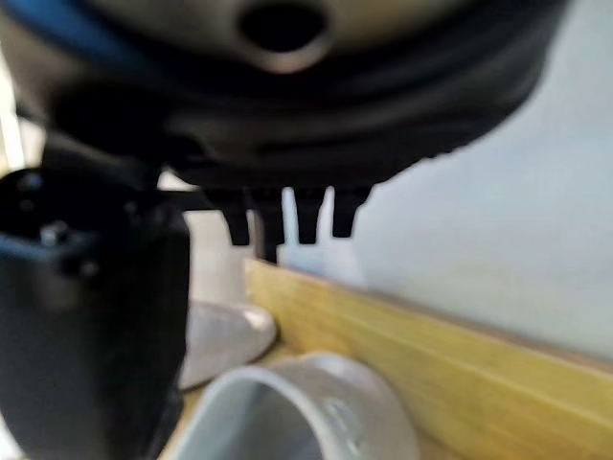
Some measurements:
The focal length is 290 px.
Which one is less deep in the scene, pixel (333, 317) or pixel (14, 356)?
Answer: pixel (14, 356)
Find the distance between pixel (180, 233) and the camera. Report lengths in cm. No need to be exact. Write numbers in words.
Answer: seven centimetres
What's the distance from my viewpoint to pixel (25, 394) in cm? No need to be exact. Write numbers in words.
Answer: seven centimetres
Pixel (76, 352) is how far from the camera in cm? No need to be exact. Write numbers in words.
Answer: six centimetres
